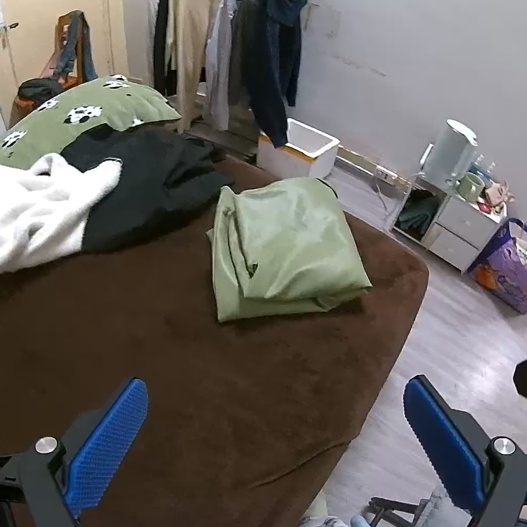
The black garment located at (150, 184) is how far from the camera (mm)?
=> 691 mm
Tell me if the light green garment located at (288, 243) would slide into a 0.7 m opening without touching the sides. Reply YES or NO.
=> YES
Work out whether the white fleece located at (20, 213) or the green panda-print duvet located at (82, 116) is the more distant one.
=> the green panda-print duvet
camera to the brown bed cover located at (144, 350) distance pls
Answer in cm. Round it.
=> 54 cm
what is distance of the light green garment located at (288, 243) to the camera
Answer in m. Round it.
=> 0.61 m
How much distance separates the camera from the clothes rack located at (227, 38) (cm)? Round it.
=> 99 cm
